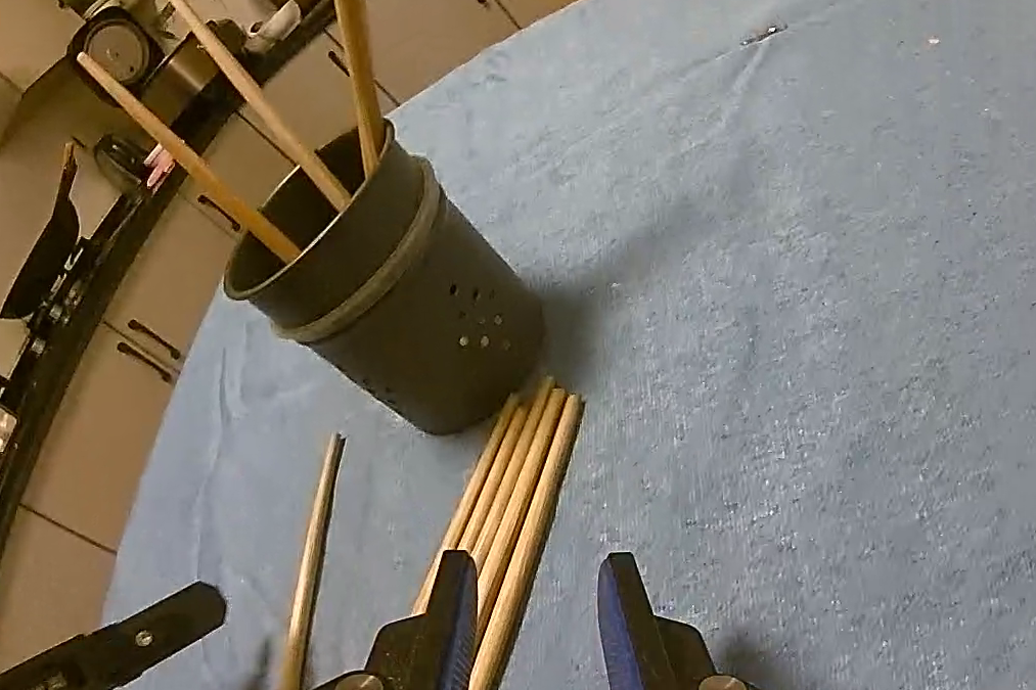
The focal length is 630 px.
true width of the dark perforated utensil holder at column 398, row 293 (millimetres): 69
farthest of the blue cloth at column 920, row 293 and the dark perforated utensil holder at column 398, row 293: dark perforated utensil holder
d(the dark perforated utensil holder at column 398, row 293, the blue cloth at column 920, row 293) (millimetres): 162
